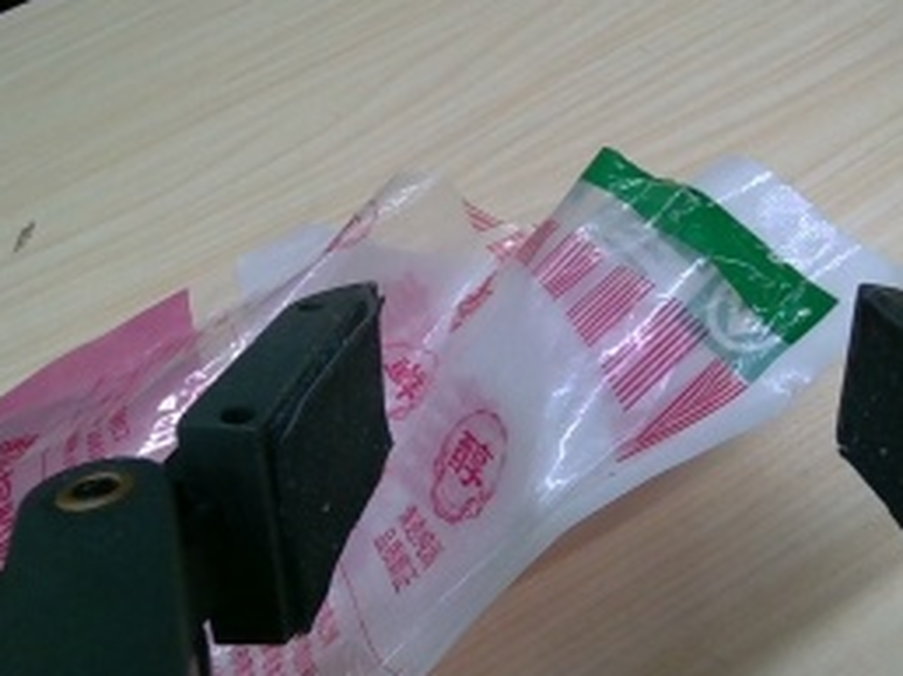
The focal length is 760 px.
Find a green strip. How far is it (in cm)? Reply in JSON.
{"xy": [677, 208], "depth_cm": 14.4}
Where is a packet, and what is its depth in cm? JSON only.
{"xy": [607, 334], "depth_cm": 13.3}
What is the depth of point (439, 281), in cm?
15.9
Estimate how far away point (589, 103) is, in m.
0.260
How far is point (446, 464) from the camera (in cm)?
13.4
